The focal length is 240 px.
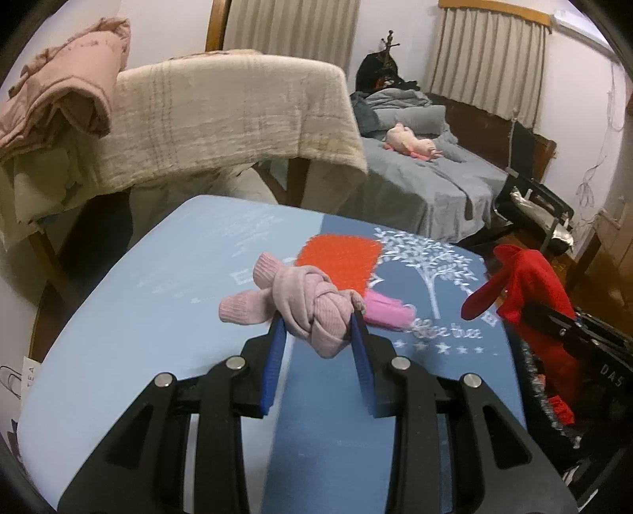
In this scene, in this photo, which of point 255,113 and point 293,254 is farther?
point 255,113

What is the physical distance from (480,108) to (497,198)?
1717mm

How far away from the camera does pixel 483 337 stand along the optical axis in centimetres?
25.2

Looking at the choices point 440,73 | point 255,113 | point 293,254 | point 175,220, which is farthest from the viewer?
point 440,73

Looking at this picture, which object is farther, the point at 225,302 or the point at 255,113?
the point at 255,113

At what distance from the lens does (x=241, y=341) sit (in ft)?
0.721

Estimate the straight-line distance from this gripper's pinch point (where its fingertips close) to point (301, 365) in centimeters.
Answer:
10.4

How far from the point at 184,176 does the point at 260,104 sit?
152.3 centimetres

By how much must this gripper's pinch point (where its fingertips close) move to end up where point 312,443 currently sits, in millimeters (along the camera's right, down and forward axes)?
(-5, 112, 24)

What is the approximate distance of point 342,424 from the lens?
170 mm

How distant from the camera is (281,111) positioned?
491 mm

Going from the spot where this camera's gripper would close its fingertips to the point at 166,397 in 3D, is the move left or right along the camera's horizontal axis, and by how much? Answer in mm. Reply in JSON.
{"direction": "left", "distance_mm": 47}

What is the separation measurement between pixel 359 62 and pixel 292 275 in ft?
10.642

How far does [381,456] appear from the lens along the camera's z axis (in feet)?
0.483

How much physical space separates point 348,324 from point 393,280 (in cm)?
22.3

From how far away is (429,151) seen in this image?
1.058 meters

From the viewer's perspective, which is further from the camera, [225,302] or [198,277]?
[198,277]

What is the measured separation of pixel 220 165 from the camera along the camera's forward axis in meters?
0.500

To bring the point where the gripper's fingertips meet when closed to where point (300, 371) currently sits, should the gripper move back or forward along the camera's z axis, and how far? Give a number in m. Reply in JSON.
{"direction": "forward", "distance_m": 0.075}

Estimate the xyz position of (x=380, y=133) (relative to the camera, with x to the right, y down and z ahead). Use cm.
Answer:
(41.7, -85.6, 145.2)

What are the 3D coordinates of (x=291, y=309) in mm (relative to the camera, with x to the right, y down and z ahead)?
(-13, 23, 111)

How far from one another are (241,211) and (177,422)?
384mm

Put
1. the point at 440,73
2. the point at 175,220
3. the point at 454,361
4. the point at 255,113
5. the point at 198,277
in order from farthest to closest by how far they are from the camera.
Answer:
the point at 440,73 > the point at 255,113 > the point at 175,220 > the point at 198,277 > the point at 454,361

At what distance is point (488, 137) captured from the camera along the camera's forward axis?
6.221ft

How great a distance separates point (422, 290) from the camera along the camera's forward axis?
0.309 meters

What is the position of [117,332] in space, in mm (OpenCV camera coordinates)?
(-222, 80, 191)

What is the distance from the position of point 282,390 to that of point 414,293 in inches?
8.14
